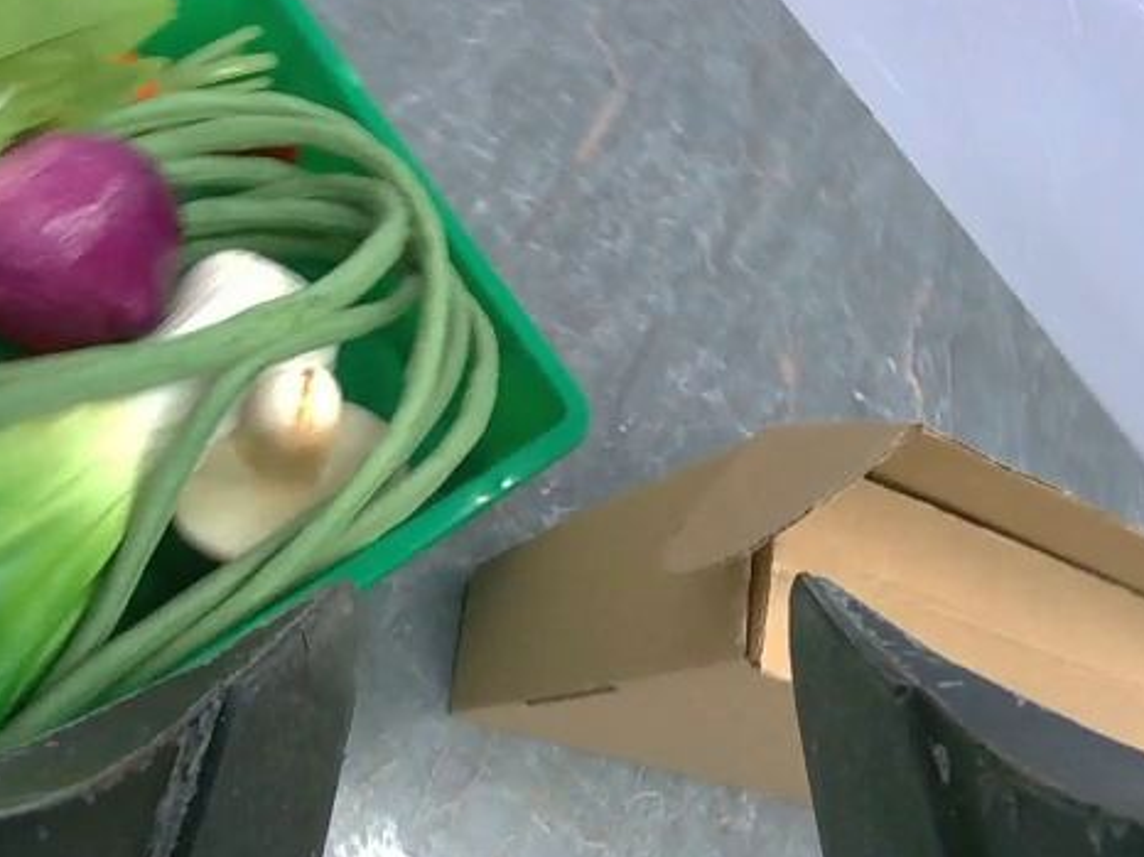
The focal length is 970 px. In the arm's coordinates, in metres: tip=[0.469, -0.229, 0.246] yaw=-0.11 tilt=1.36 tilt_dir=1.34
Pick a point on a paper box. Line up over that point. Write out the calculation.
Paper box: at (627, 637)
Spot straight below the gripper: (258, 793)
Error right in the image ≈ 0.074 m
Error up in the image ≈ 0.033 m
Image right, in the arm's axes = (cos(yaw), sin(yaw)) = (cos(-0.11), sin(-0.11)) = (0.994, -0.110)
Image up, in the arm's axes = (-sin(yaw), cos(yaw)) = (0.110, 0.994)
Move = error right × image right + error up × image up = 0.074 × (0.994, -0.110) + 0.033 × (0.110, 0.994) = (0.077, 0.025) m
Goal = tip + move = (0.469, -0.229) + (0.077, 0.025) = (0.546, -0.204) m
Distance to move = √(0.077² + 0.025²) = 0.081 m
Lined up already (within 0.02 m)? 0.081 ≥ 0.02, so no
